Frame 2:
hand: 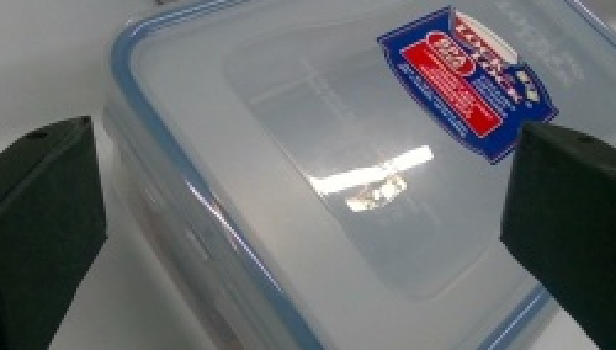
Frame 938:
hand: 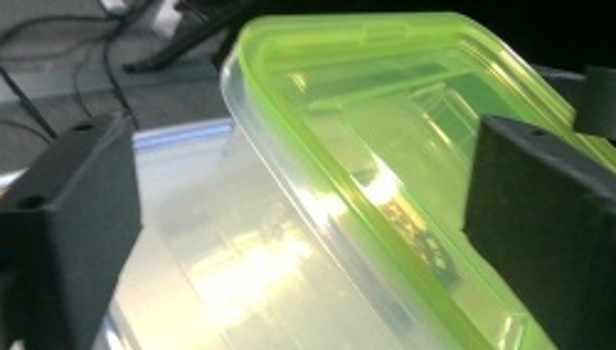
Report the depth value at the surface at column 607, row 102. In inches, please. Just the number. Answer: 7.6
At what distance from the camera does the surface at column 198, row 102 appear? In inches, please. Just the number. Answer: 63.6
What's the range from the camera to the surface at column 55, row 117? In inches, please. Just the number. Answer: 49.9
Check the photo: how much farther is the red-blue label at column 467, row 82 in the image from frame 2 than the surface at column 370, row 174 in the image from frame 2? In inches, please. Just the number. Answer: 1.2
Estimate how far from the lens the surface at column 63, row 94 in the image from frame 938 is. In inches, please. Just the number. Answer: 52.2
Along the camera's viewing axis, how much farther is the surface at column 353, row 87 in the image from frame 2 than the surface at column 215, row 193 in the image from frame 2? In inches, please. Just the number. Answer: 1.2
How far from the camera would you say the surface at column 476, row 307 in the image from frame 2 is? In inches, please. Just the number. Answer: 5.3
